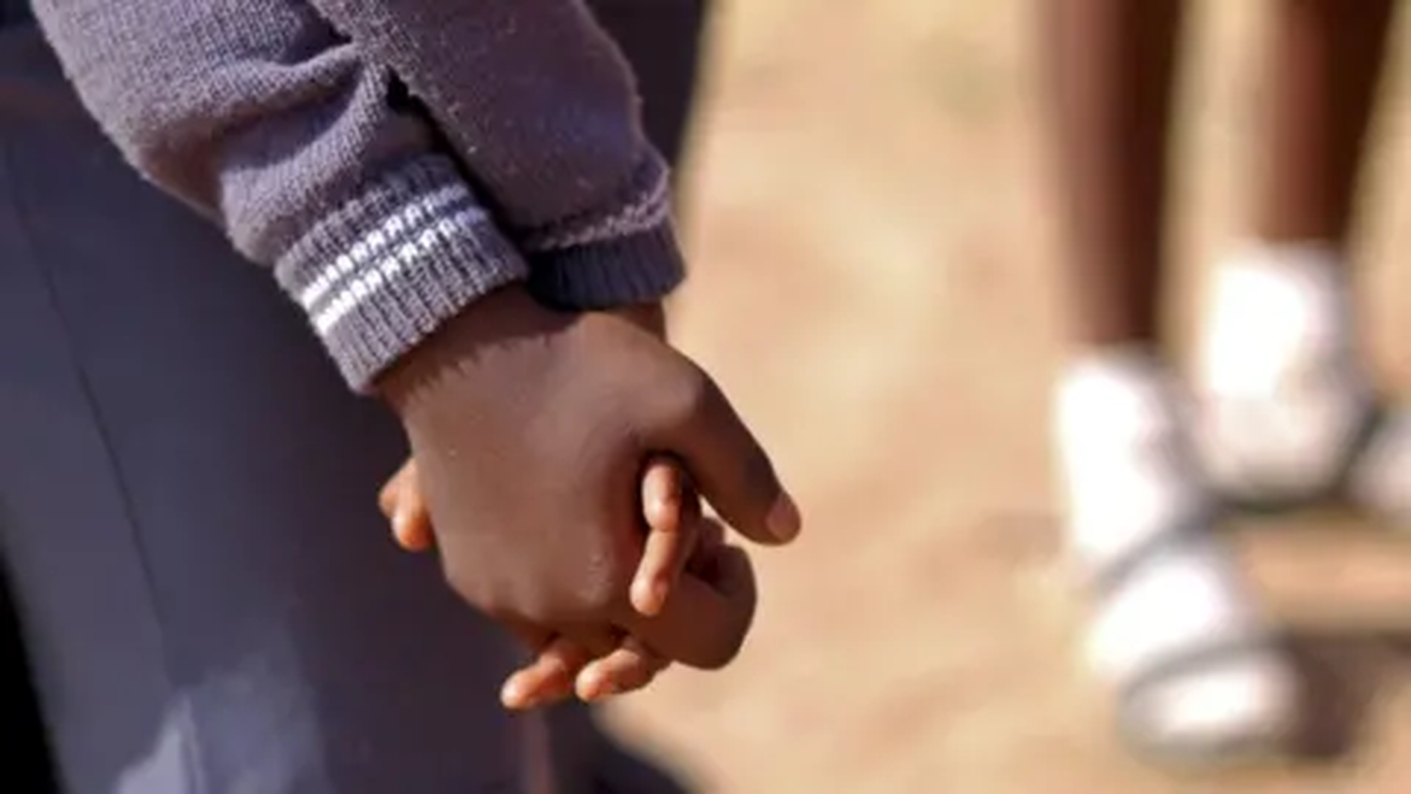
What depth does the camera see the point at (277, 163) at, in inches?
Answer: 47.5 in
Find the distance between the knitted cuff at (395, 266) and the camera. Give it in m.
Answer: 1.207 m
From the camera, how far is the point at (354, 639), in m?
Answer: 1.326 m
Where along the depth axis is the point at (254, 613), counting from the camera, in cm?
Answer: 131.1 cm
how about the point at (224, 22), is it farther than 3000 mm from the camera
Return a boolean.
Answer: false
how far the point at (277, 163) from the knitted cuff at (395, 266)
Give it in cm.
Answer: 4.6 cm
